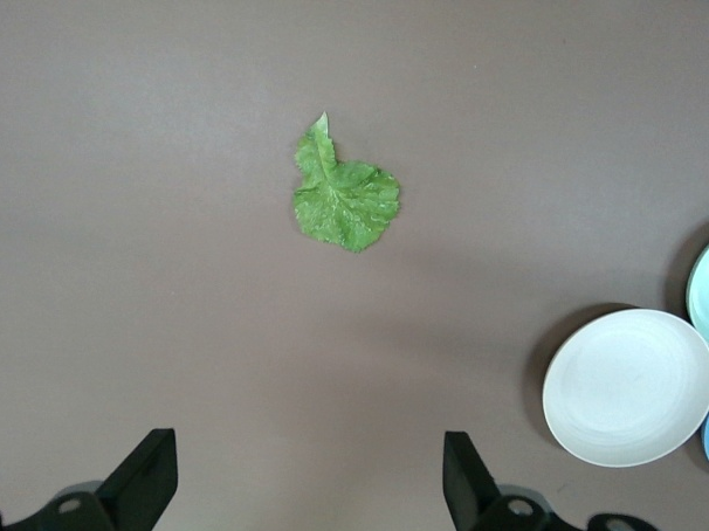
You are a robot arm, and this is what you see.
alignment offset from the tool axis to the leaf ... Right by 2 cm, up by 13 cm
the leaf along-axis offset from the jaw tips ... 42 cm
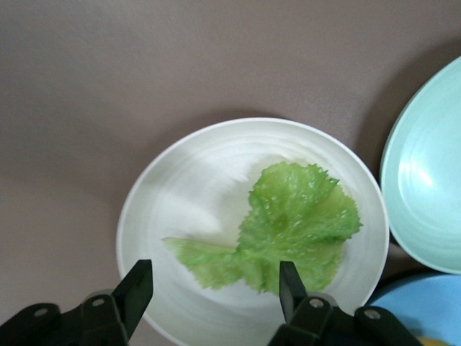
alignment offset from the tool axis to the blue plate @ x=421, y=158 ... Right by 17 cm, up by 7 cm
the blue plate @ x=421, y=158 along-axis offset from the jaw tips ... 8 cm
